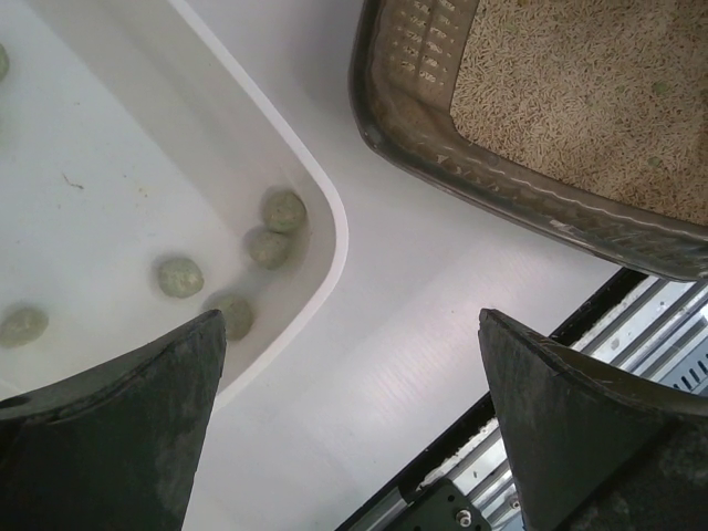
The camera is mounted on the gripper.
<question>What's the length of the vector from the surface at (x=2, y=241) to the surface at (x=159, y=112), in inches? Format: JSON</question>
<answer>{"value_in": 6.0}</answer>
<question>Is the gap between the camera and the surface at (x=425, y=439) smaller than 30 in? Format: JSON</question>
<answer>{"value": true}</answer>
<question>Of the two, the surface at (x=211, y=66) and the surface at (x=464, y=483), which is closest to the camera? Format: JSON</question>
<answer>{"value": "surface at (x=211, y=66)"}</answer>
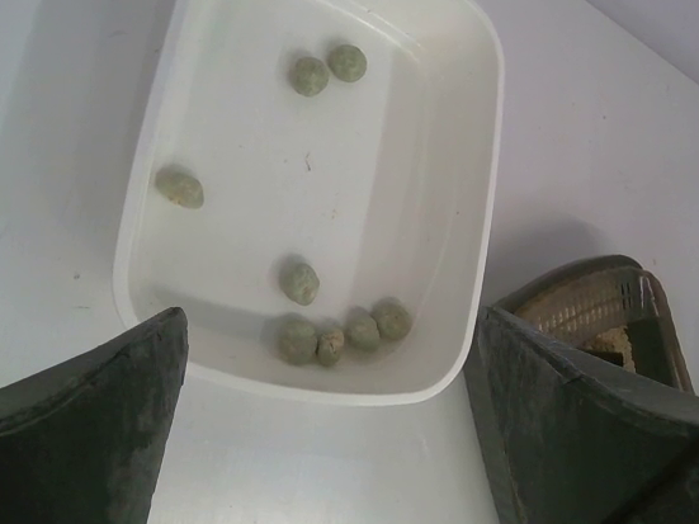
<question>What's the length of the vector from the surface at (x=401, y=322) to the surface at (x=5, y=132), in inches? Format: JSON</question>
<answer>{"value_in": 13.1}</answer>
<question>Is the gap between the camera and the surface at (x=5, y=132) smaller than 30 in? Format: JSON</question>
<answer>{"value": true}</answer>
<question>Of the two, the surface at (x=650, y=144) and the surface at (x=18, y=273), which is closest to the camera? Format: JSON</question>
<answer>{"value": "surface at (x=18, y=273)"}</answer>
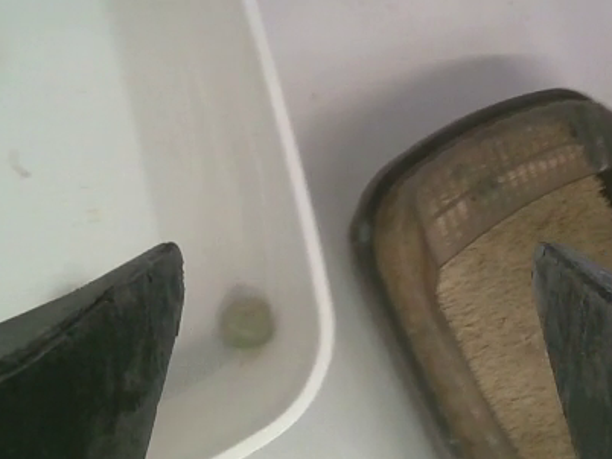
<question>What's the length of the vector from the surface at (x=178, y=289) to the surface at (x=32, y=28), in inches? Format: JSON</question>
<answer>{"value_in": 11.8}</answer>
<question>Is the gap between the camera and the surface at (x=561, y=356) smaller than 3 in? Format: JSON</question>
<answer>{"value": false}</answer>
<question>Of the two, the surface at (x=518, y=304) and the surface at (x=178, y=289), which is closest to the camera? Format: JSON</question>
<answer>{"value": "surface at (x=178, y=289)"}</answer>
